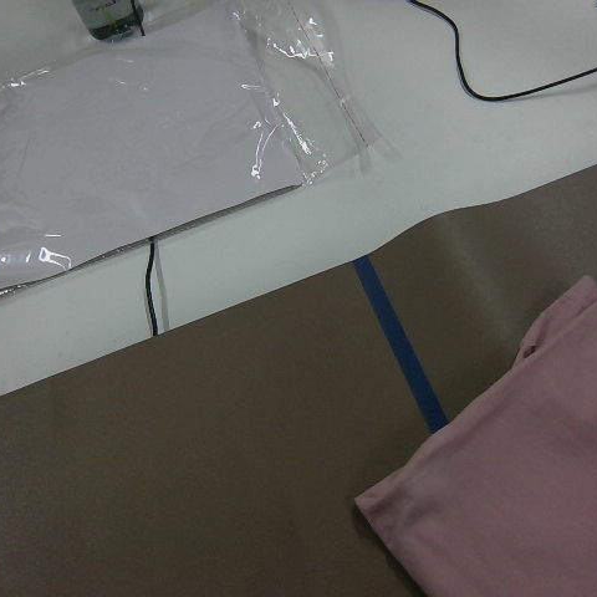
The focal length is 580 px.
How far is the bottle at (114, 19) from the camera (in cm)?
64.9
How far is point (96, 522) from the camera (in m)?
0.29
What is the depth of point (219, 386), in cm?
31.4
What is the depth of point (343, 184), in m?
0.51
